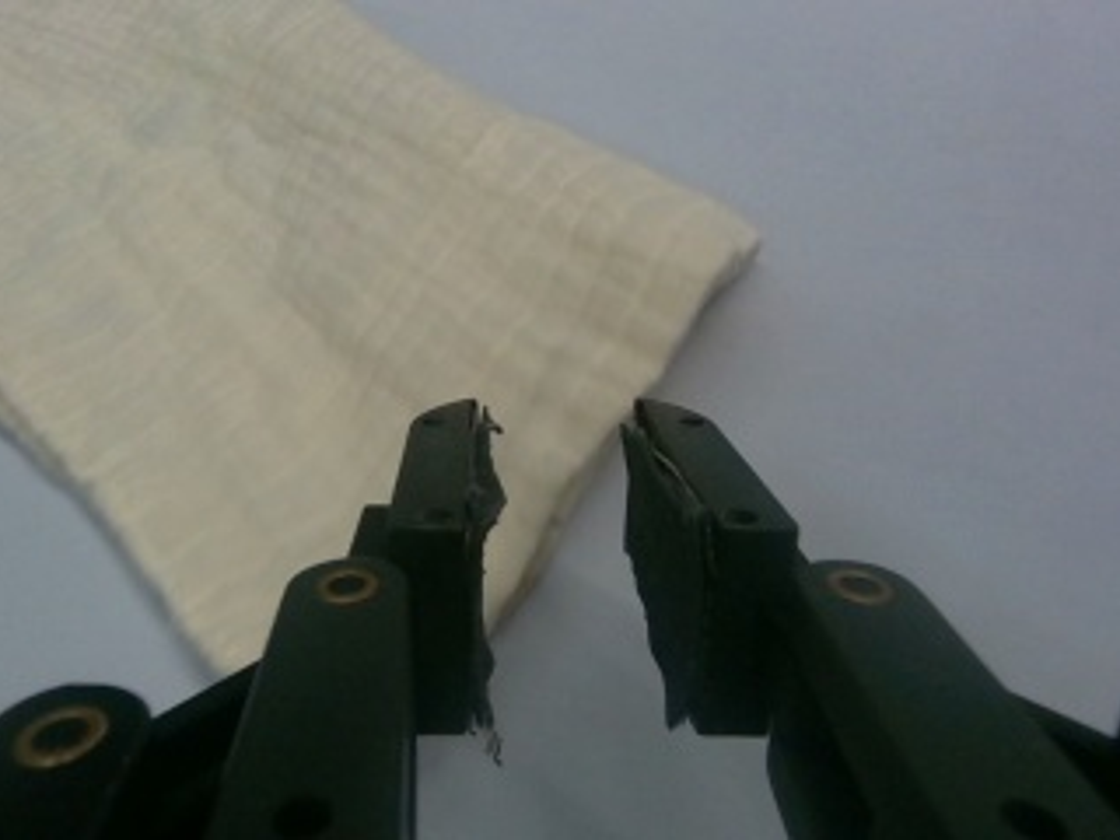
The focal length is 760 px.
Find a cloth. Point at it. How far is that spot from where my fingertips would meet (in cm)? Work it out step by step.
Where the fingertips would meet: at (552, 463), depth ≈ 11.2 cm
Cloth: at (208, 299), depth ≈ 18.3 cm
Forward = object depth − fingertip depth = 18.3 − 11.2 = 7.1 cm
Right of the fingertips ≈ -7.7 cm
Down from the fingertips ≈ -3.5 cm
Distance = √(forward² + right² + down²) = √(7.1² + (-7.7)² + (-3.5)²) = 11.0 cm
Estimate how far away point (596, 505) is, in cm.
14.5
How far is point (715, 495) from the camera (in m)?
0.079
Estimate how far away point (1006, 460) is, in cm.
14.1
